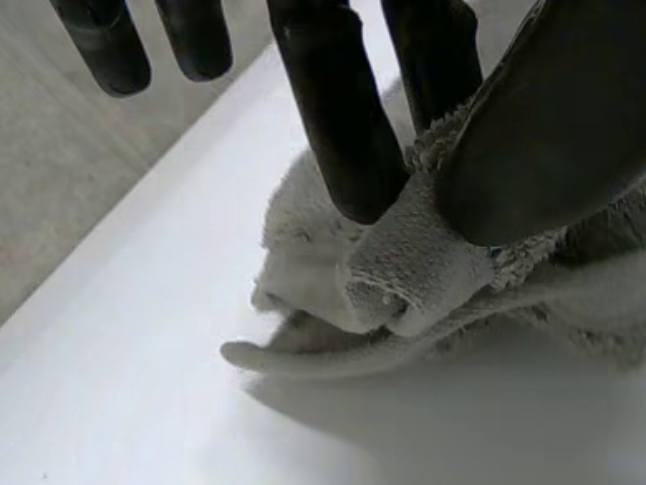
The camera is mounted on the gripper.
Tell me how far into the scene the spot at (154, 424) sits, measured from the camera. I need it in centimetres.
about 28.8 cm
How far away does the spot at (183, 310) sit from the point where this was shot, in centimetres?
about 35.8 cm
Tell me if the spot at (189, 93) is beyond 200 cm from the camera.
no
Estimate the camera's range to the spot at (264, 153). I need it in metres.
about 0.480 m
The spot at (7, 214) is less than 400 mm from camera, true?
no
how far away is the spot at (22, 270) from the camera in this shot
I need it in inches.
about 26.4 in
